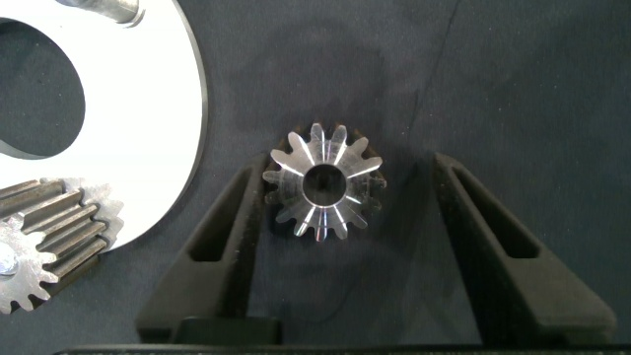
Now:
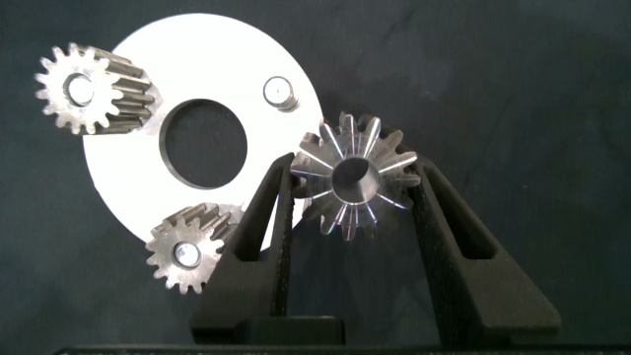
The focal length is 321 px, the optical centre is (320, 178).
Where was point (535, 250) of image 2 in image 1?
[518, 199]
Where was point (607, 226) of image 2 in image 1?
[616, 156]
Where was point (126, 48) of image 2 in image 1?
out of view
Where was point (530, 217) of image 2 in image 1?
[509, 153]
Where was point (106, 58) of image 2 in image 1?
out of view
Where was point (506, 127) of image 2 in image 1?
[467, 21]
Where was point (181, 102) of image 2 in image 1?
out of view
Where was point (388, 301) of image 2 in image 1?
[325, 284]
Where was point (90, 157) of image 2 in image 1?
out of view
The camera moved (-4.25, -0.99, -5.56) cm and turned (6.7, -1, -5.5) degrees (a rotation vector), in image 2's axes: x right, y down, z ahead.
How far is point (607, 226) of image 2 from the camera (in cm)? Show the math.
Same point in image 1: (616, 156)
Lens distortion: small
Without the rotation = (616, 156) rotated by (-6.7, 1, 5.5) degrees = (627, 223)
Shift in x = 627 − 607 = 20 px
Pixels from centre = 627 − 320 = 307 px
Depth = (focal length × move right − pixels from centre × move ahead) ÷ shift = (321 × (-4.25) − 307 × (-5.56)) ÷ 20 = (-1364.25 − (-1706.92)) ÷ 20 = 342.67 ÷ 20 = 17.1 cm
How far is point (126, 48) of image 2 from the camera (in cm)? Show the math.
Same point in image 1: out of view, so can't triangulate
Estimated depth ≈ 17.3 cm
